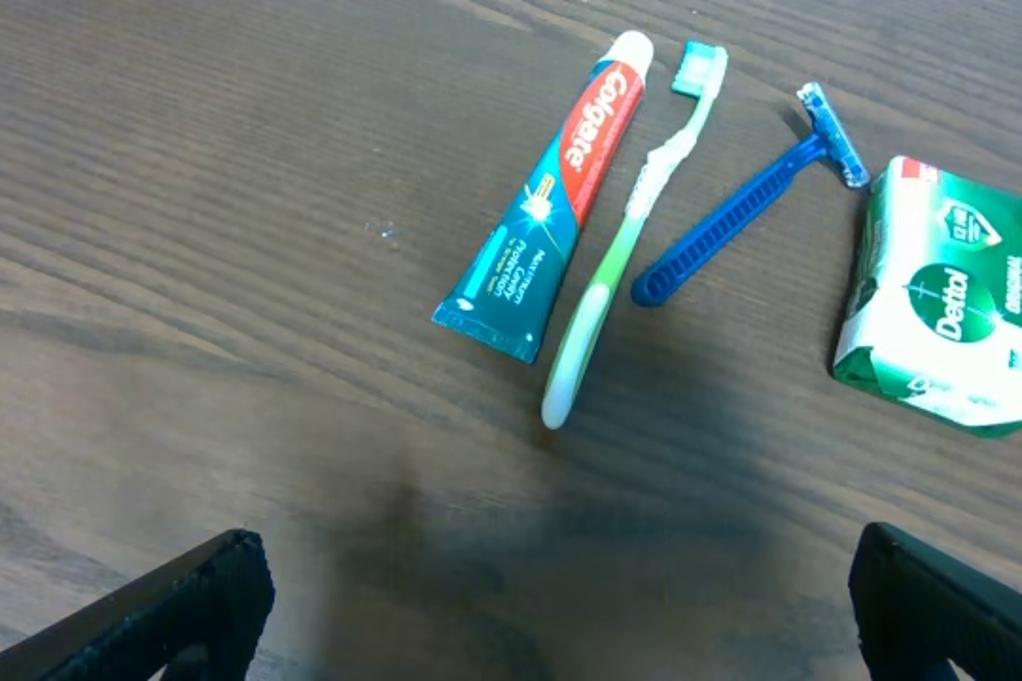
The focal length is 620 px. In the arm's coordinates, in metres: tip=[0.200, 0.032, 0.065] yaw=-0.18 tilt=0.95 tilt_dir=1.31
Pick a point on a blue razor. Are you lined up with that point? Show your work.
Blue razor: pixel (829, 142)
Spot straight below the gripper: (509, 603)
Gap right in the image ≈ 0.117 m
Gap up in the image ≈ 0.165 m
Image right, in the arm's axes = (cos(yaw), sin(yaw)) = (cos(-0.18), sin(-0.18)) = (0.984, -0.179)
Image up, in the arm's axes = (-sin(yaw), cos(yaw)) = (0.179, 0.984)
Move = gap right × image right + gap up × image up = 0.117 × (0.984, -0.179) + 0.165 × (0.179, 0.984) = (0.145, 0.141) m
Target = tip + move = (0.200, 0.032) + (0.145, 0.141) = (0.345, 0.173) m
Length of the move = √(0.145² + 0.141²) = 0.202 m
Lined up (within 0.02 m)? 0.202 ≥ 0.02, so no
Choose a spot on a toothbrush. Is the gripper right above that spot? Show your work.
Toothbrush: pixel (703, 67)
Spot straight below the gripper: (509, 603)
Gap right in the image ≈ 0.073 m
Gap up in the image ≈ 0.207 m
Image right, in the arm's axes = (cos(yaw), sin(yaw)) = (cos(-0.18), sin(-0.18)) = (0.984, -0.179)
Image up, in the arm's axes = (-sin(yaw), cos(yaw)) = (0.179, 0.984)
Move = gap right × image right + gap up × image up = 0.073 × (0.984, -0.179) + 0.207 × (0.179, 0.984) = (0.109, 0.191) m
Target = tip + move = (0.200, 0.032) + (0.109, 0.191) = (0.309, 0.223) m
Length of the move = √(0.109² + 0.191²) = 0.220 m
Lined up (within 0.02 m)? 0.220 ≥ 0.02, so no
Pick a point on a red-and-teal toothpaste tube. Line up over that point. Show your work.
Red-and-teal toothpaste tube: pixel (496, 305)
Spot straight below the gripper: (509, 603)
Gap right in the image ≈ -0.008 m
Gap up in the image ≈ 0.086 m
Image right, in the arm's axes = (cos(yaw), sin(yaw)) = (cos(-0.18), sin(-0.18)) = (0.984, -0.179)
Image up, in the arm's axes = (-sin(yaw), cos(yaw)) = (0.179, 0.984)
Move = gap right × image right + gap up × image up = -0.008 × (0.984, -0.179) + 0.086 × (0.179, 0.984) = (0.008, 0.086) m
Target = tip + move = (0.200, 0.032) + (0.008, 0.086) = (0.208, 0.118) m
Length of the move = √(0.008² + 0.086²) = 0.086 m
Lined up to begin with (within 0.02 m)? 0.086 ≥ 0.02, so no
